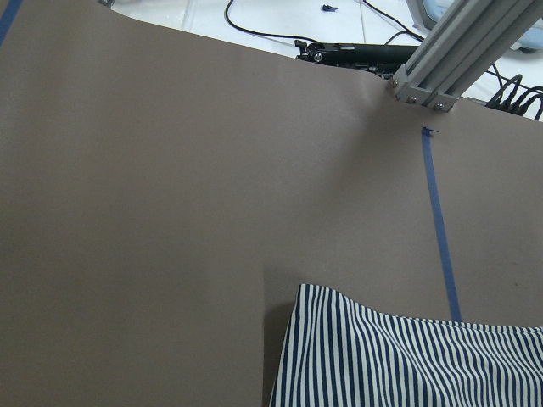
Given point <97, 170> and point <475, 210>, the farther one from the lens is point <475, 210>.
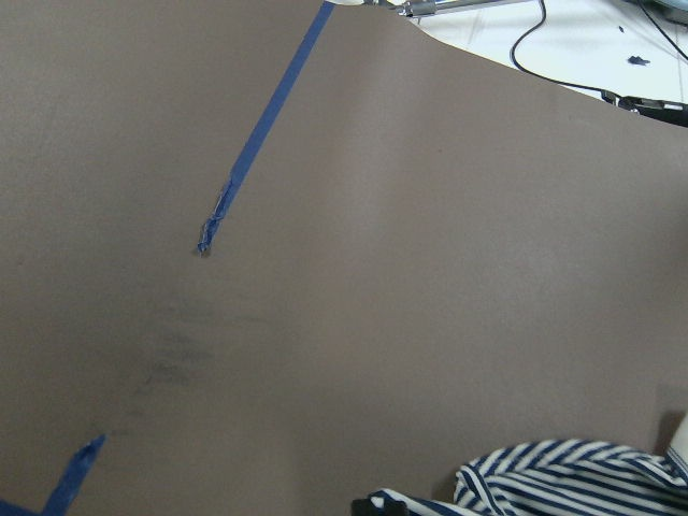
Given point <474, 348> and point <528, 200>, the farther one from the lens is point <528, 200>.
